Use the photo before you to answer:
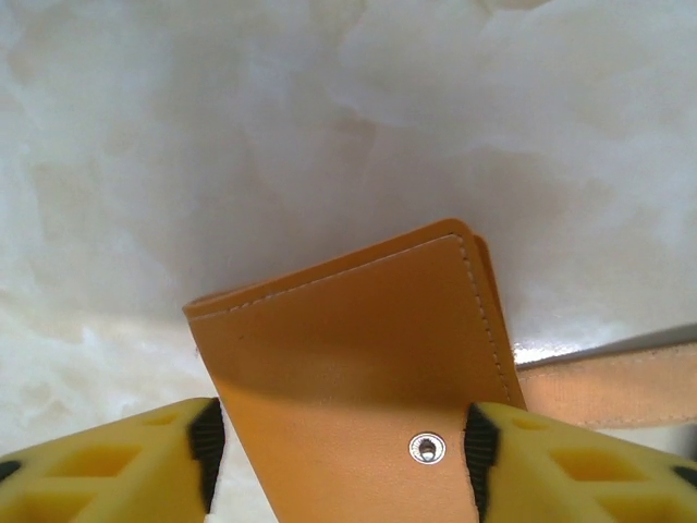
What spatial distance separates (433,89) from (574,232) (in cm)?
4.7

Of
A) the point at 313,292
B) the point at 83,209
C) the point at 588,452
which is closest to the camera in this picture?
the point at 588,452

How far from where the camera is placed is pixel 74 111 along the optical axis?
11.0 cm

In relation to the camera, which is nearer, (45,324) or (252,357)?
(252,357)

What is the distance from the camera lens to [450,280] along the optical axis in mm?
92

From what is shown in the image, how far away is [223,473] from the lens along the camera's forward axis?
13.9 cm

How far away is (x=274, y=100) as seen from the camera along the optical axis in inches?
4.02

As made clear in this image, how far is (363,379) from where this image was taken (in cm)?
10.1

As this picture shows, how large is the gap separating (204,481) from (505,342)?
6.9 centimetres

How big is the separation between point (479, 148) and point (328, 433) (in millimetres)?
77

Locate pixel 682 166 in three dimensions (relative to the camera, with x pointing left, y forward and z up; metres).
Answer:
(-0.076, 0.094, 0.022)

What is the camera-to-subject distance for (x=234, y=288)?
0.12 metres

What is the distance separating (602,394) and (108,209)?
0.14 metres

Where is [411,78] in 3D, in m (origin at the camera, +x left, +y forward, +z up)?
(-0.016, 0.097, 0.042)

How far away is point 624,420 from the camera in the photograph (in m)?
0.11

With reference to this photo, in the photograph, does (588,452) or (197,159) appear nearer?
(588,452)

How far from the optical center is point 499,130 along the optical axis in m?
0.10

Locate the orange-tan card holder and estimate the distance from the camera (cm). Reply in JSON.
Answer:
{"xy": [359, 349], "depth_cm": 9.8}
